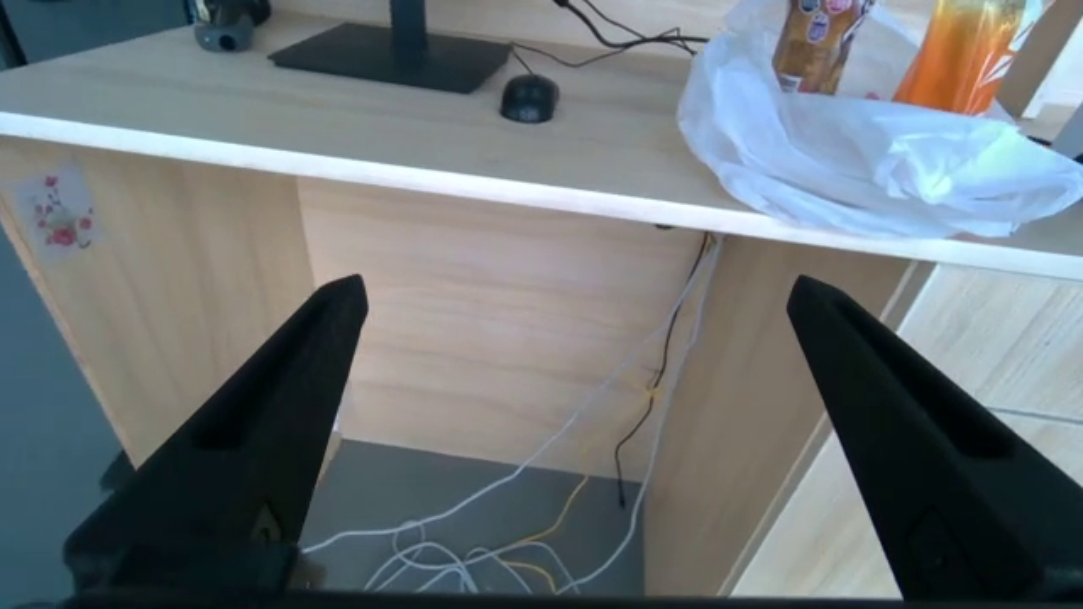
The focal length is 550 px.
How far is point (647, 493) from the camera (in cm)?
112.4
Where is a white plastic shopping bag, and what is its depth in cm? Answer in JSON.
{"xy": [855, 163], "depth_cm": 32.9}
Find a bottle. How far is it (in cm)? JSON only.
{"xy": [978, 27], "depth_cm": 37.0}
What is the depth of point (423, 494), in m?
1.132
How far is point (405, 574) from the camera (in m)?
1.035
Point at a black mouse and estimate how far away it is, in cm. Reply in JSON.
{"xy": [532, 92], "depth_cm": 47.0}
